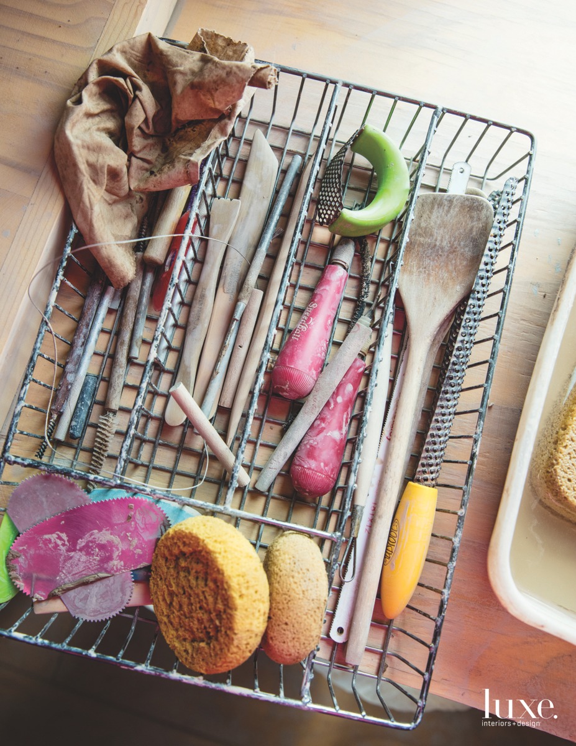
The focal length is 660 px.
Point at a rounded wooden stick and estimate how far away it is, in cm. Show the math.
Position in the image: (202, 299)
Edge pixels: (173, 425), (229, 199)
Apparent size = sqrt((229 - 173)^2 + (425 - 199)^2) = 233 px
Physical size ≈ 16.4 cm
Distance = focal length * physical size / apparent size = 660 * 16.4 / 233 = 46.5 cm
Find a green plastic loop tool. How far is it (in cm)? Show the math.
Position in the image: (385, 187)
Edge pixels: (340, 235), (389, 138)
Apparent size = sqrt((389 - 340)^2 + (235 - 138)^2) = 109 px
Physical size ≈ 7.6 cm
Distance = focal length * physical size / apparent size = 660 * 7.6 / 109 = 46.0 cm
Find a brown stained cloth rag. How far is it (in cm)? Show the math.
Position in the image: (146, 130)
Edge pixels: (77, 224), (220, 36)
Apparent size = sqrt((220 - 77)^2 + (224 - 36)^2) = 236 px
Physical size ≈ 15.5 cm
Distance = focal length * physical size / apparent size = 660 * 15.5 / 236 = 43.3 cm
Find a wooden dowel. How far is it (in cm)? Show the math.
Position in the image: (207, 431)
Edge pixels: (174, 385), (247, 485)
Apparent size = sqrt((247 - 174)^2 + (485 - 385)^2) = 124 px
Physical size ≈ 8.0 cm
Distance = focal length * physical size / apparent size = 660 * 8.0 / 124 = 42.6 cm
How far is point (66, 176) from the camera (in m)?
0.433
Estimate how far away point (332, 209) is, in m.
0.454
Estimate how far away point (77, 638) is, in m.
0.514
